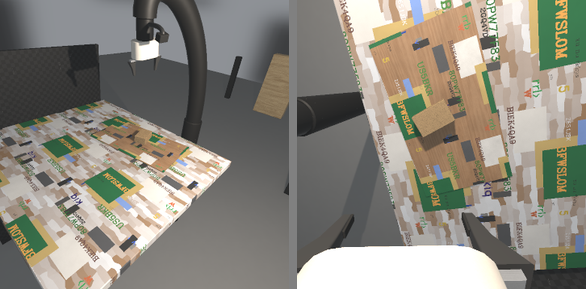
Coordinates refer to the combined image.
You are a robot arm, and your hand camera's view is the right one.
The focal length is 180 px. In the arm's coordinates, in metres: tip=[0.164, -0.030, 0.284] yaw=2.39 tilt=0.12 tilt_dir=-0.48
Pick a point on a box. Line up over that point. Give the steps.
Box: at (433, 118)
Going straight down, the gripper lands at: (429, 132)
Error right in the picture ≈ 0.012 m
Error up in the picture ≈ 0.037 m
Picture right, in the arm's axes = (cos(yaw), sin(yaw)) = (cos(2.39), sin(2.39)) = (-0.731, 0.683)
Picture up, in the arm's axes = (-sin(yaw), cos(yaw)) = (-0.683, -0.731)
Move = error right * picture right + error up * picture up = 0.012 * (-0.731, 0.683) + 0.037 * (-0.683, -0.731) = (-0.034, -0.019) m
New position = tip + move = (0.164, -0.030) + (-0.034, -0.019) = (0.130, -0.049) m
Distance to move = sqrt((-0.034)^2 + (-0.019)^2) = 0.039 m
Lined up before the move (within 0.02 m)? 0.039 >= 0.02, so no
